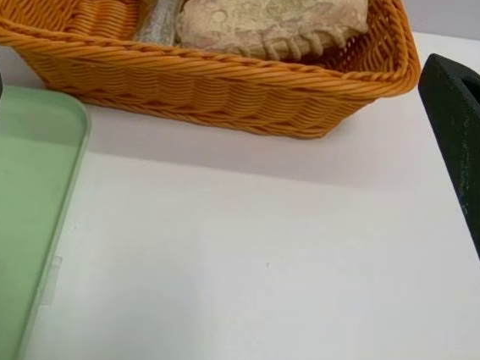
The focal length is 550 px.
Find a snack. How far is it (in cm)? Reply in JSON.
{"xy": [286, 22], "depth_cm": 41.4}
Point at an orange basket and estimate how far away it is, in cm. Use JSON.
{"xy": [57, 11], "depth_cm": 46.8}
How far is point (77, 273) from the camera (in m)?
0.330
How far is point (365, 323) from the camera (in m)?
0.322
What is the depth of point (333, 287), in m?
0.336
